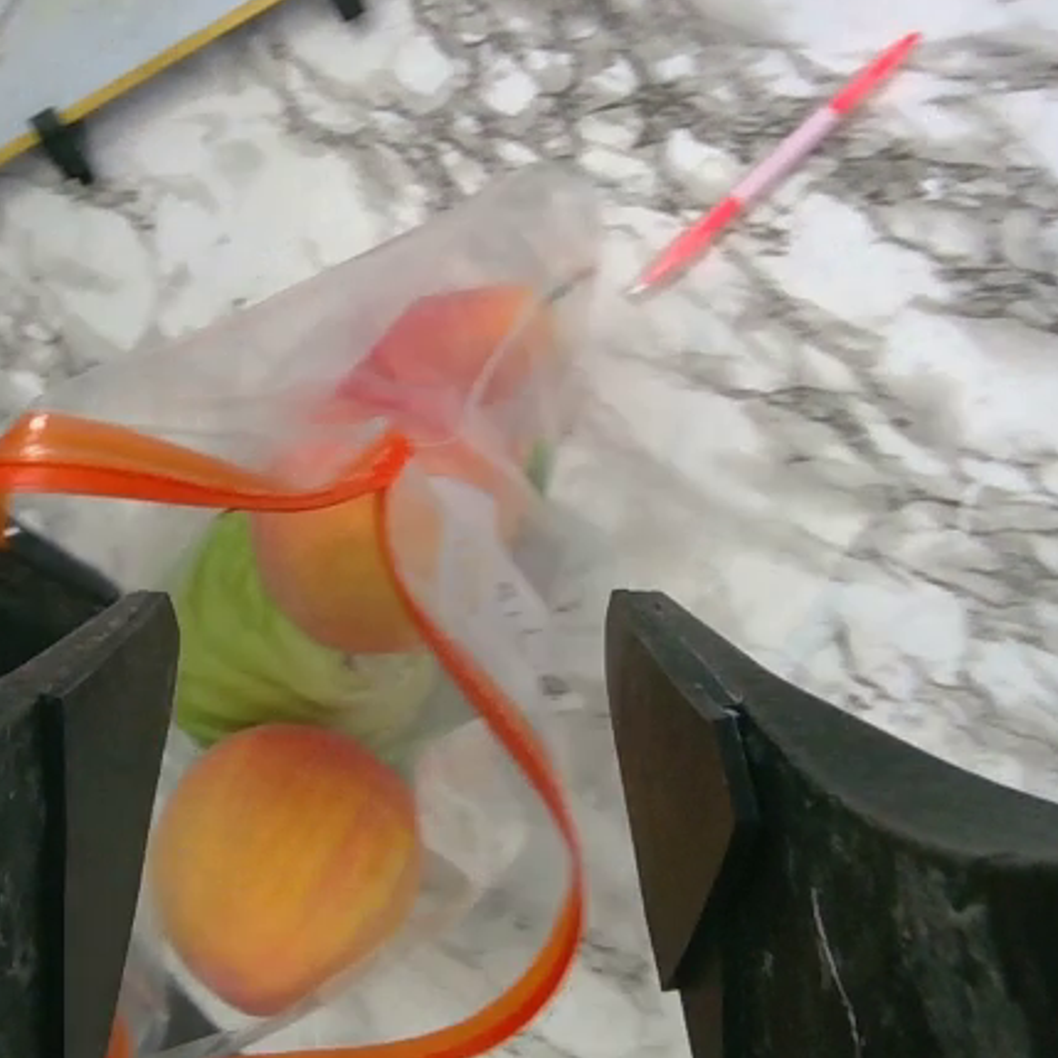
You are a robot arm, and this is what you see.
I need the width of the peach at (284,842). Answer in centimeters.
My estimate is 7.1 cm.
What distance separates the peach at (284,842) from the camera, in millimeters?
About 268 mm.
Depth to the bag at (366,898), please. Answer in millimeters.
About 272 mm.
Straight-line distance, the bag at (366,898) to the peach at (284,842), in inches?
The distance is about 1.0 in.
